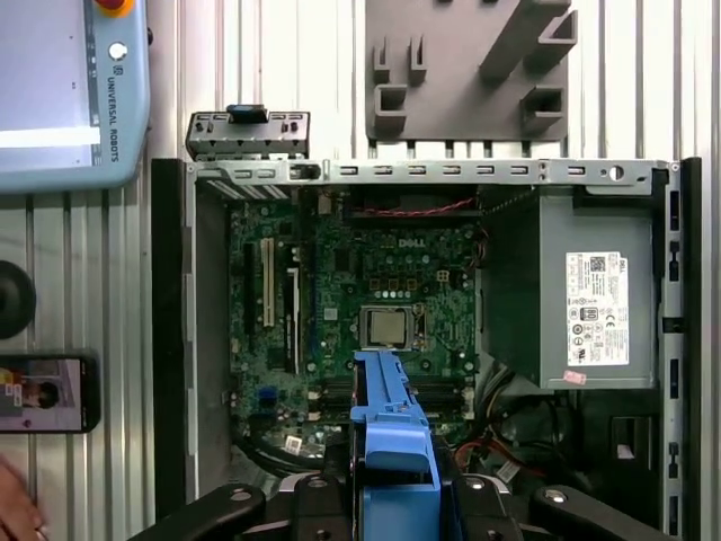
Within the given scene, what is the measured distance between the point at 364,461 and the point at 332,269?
0.324m

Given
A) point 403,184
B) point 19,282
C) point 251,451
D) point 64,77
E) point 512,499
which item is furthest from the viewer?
point 19,282

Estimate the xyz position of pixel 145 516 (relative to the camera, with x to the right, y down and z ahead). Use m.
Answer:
(-0.225, 0.251, 0.460)

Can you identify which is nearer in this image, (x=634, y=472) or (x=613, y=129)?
(x=634, y=472)

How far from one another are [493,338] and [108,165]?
39.5 cm

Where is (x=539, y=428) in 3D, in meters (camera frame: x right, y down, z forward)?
(0.180, 0.155, 0.448)

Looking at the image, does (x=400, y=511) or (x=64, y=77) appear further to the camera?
(x=64, y=77)

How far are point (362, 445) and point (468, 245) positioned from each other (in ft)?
1.114

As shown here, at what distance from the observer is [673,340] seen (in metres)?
0.292

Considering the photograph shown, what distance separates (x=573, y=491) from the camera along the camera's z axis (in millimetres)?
105

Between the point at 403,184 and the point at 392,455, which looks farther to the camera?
the point at 403,184

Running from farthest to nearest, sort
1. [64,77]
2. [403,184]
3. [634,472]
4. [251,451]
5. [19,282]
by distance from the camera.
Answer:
[19,282] > [64,77] > [251,451] > [634,472] > [403,184]

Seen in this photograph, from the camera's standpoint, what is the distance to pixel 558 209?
0.991ft

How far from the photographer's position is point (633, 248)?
0.301 m

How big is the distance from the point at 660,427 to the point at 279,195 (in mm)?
349

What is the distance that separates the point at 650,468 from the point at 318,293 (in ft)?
0.986

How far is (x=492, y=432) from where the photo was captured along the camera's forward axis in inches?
16.80

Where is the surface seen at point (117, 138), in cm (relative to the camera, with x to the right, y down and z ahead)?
(-22.8, -12.9, 41.4)

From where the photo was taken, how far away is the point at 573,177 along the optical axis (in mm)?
287

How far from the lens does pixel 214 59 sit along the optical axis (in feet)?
1.499

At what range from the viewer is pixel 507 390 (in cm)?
44.8

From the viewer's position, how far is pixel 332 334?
0.440 metres

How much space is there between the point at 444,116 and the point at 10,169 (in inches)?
16.85
